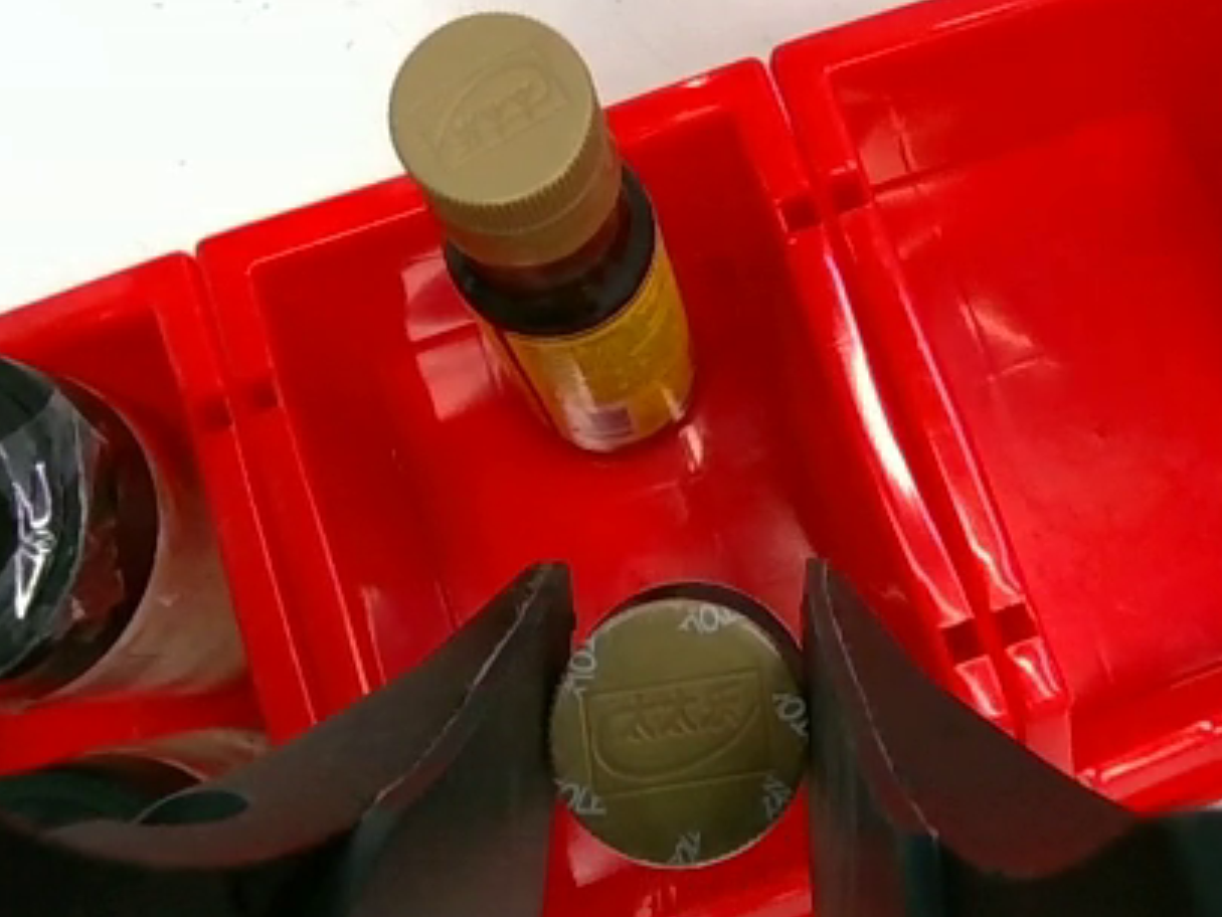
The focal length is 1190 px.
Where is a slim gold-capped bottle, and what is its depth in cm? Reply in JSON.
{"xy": [677, 725], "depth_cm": 12.1}
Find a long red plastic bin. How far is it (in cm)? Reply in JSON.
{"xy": [1129, 330], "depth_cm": 30.6}
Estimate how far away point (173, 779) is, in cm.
19.9
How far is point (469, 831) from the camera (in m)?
0.091
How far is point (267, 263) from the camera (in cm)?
23.2
